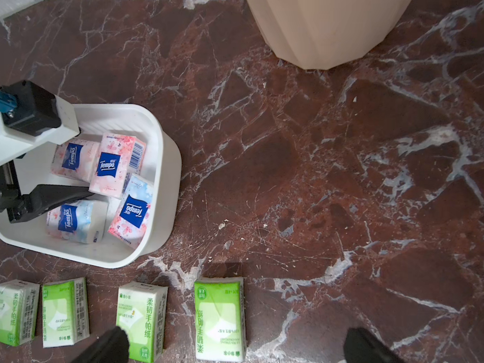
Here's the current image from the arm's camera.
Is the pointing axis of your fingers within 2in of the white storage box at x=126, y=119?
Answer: nope
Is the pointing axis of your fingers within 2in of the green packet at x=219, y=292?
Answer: nope
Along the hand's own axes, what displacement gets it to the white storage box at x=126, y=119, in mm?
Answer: left by 127mm / up by 52mm / forward by 211mm
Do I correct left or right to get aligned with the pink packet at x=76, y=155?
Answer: left
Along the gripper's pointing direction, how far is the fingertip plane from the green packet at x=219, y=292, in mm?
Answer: 113mm
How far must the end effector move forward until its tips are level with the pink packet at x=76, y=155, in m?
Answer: 0.238m
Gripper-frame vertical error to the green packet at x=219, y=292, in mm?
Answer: down by 95mm
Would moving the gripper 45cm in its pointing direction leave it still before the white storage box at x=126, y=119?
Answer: nope
